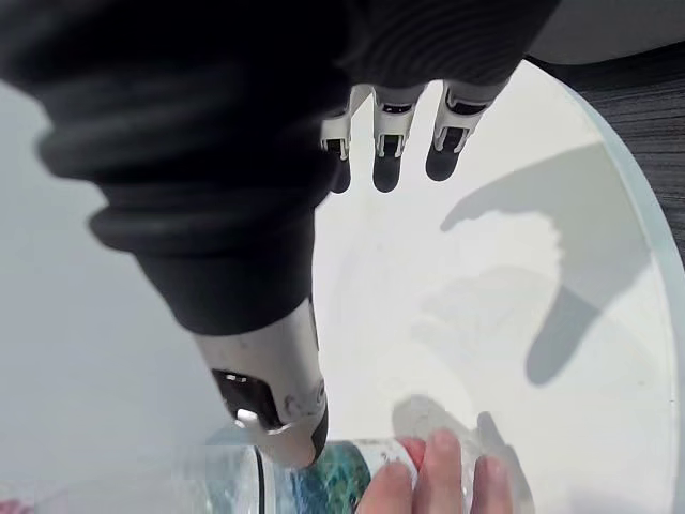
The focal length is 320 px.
Input: Estimate the real-world distance between the spot at 223,137 and the spot at 432,439. (in centimeters) Round it. Just the number.
Output: 16
Input: Is the spot at 269,313 farther from the camera than the spot at 625,488, or is it the other way around?
Output: spot at 625,488
Input: Estimate the camera's range to the spot at 231,272. (in centimeters) Round it. Just the number.
Output: 5
Input: What's the distance to the spot at 396,47 from the camera position in centimeters? Round it. Just the number.
Output: 5
Input: Farther one, the spot at 223,137 or the spot at 293,455?
Output: spot at 293,455
